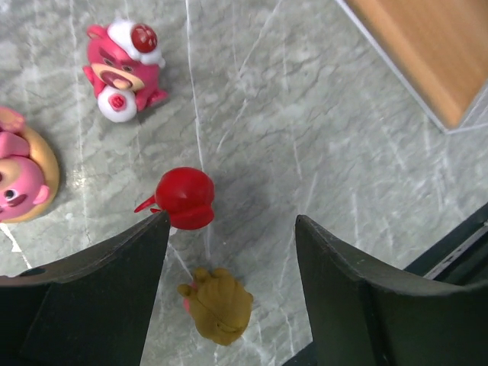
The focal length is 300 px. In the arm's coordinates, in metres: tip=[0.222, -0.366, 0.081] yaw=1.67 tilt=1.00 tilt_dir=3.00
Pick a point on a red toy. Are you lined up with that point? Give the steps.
Red toy: pixel (126, 60)
Spot straight below the gripper: (219, 218)
Gap right in the image: about -0.052 m
Gap up in the image: about 0.080 m
Image right, in the arm's axes = (cos(yaw), sin(yaw)) = (cos(1.67), sin(1.67)) = (-0.099, 0.995)
Image up, in the arm's axes = (-sin(yaw), cos(yaw)) = (-0.995, -0.099)
Move = gap right * image right + gap up * image up = -0.052 * (-0.099, 0.995) + 0.080 * (-0.995, -0.099) = (-0.074, -0.060) m
Target = tip + move = (0.222, -0.366) + (-0.074, -0.060) = (0.148, -0.426) m
Distance to move = sqrt((-0.074)^2 + (-0.060)^2) = 0.095 m
Lined up (within 0.02 m)? 0.095 >= 0.02, so no
